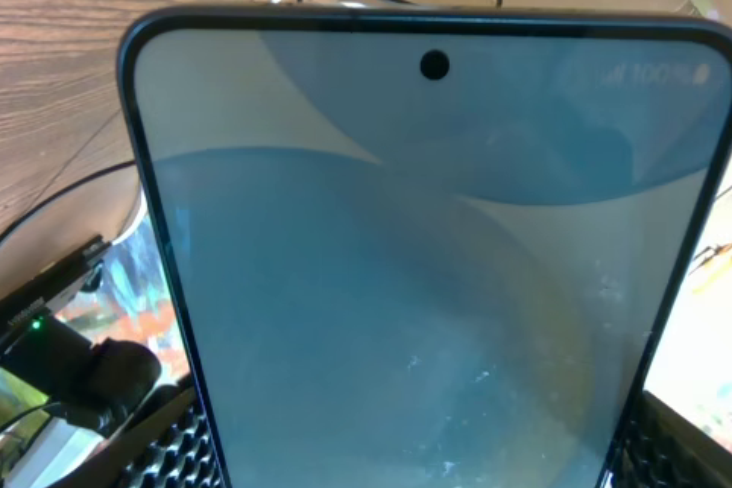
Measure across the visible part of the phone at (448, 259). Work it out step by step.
True span ≈ 7.6 cm
Opposite edges: (161, 259), (690, 259)
Apparent span = 690 − 161 = 529 px
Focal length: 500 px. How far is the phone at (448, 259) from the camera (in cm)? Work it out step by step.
Distance = focal length × true span / apparent span = 500 × 7.6 / 529 = 7.2 cm
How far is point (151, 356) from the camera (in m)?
0.522
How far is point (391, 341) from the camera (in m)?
0.078
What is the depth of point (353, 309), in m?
0.075
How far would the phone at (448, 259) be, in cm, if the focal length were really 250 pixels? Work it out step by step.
Distance = focal length × true span / apparent span = 250 × 7.6 / 529 = 3.6 cm
